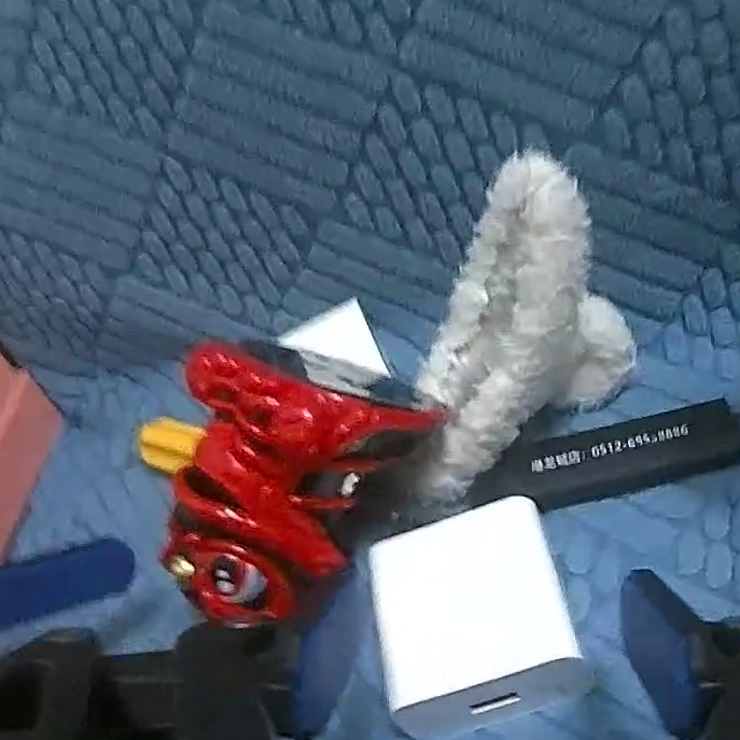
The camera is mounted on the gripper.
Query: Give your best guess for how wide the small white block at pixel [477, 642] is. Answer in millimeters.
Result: 50
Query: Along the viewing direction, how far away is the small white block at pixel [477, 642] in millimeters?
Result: 196
